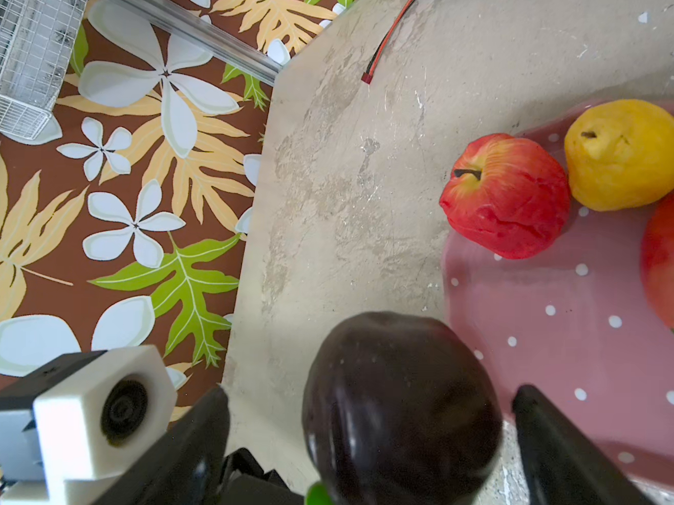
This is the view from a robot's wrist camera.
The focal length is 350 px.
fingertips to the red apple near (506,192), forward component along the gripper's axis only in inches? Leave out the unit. 4.5
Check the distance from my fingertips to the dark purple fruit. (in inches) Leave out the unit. 0.5
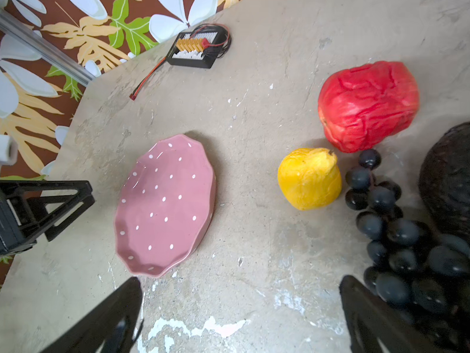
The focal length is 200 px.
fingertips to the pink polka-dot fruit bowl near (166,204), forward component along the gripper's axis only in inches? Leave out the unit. 7.4
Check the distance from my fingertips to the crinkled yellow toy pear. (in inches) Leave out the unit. 4.2
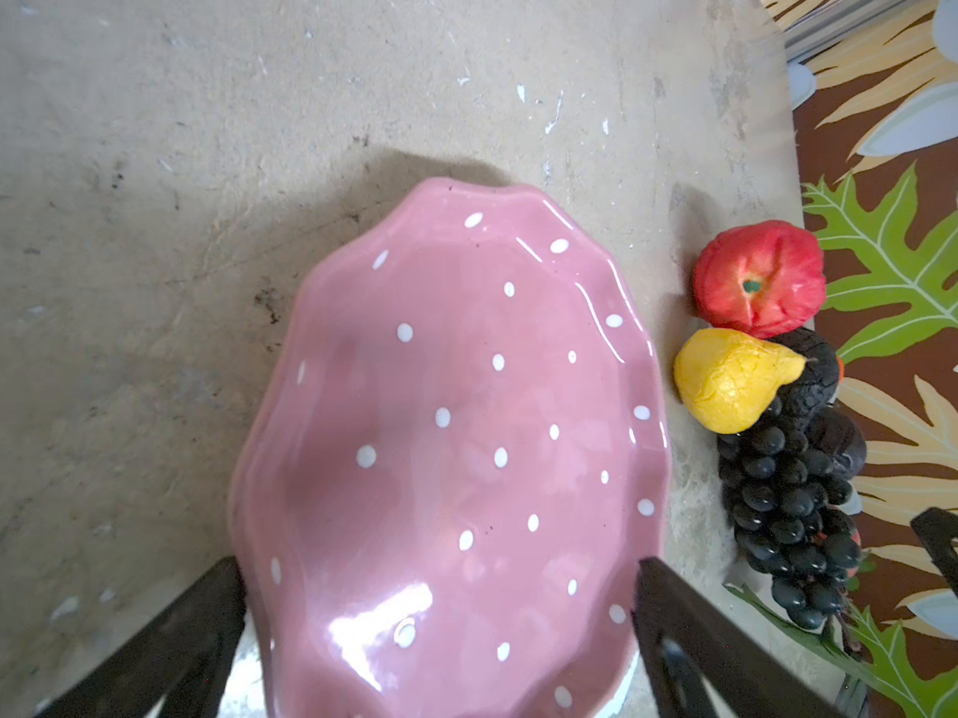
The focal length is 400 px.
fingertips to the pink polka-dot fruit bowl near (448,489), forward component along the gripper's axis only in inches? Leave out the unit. 1.7
